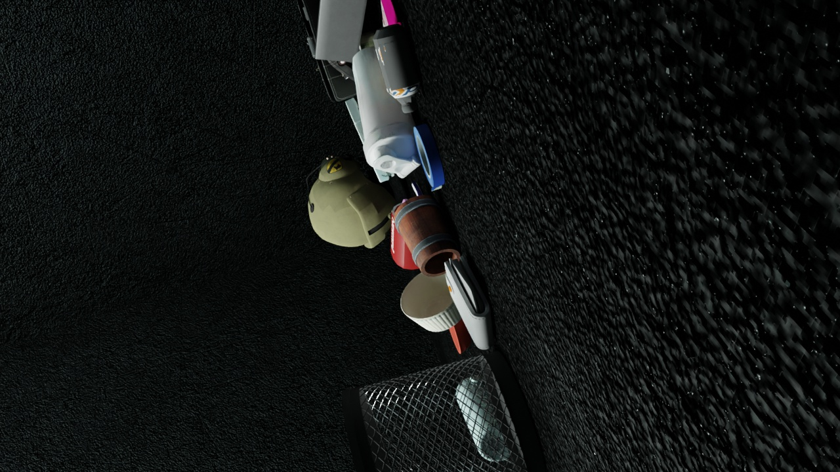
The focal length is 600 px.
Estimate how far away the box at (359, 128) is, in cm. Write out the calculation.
Edges: (347, 99), (387, 181)
True span across the line of sight ~ 16.9 cm
Span in pixels = sqrt((387 - 347)**2 + (181 - 99)**2) = 91 px
Distance from the camera = focal length * true span / span in pixels = 600 * 16.9 / 91 = 111.4 cm
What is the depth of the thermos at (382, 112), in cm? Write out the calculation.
Edges: (373, 47), (393, 174)
True span across the line of sight ~ 20.8 cm
Span in pixels = sqrt((393 - 373)**2 + (174 - 47)**2) = 129 px
Distance from the camera = focal length * true span / span in pixels = 600 * 20.8 / 129 = 96.7 cm
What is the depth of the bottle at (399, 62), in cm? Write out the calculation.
Edges: (386, 26), (411, 112)
True span across the line of sight ~ 11.7 cm
Span in pixels = sqrt((411 - 386)**2 + (112 - 26)**2) = 90 px
Distance from the camera = focal length * true span / span in pixels = 600 * 11.7 / 90 = 78.0 cm
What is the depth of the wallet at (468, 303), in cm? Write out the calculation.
Edges: (449, 259), (491, 346)
True span across the line of sight ~ 13.6 cm
Span in pixels = sqrt((491 - 449)**2 + (346 - 259)**2) = 97 px
Distance from the camera = focal length * true span / span in pixels = 600 * 13.6 / 97 = 84.1 cm
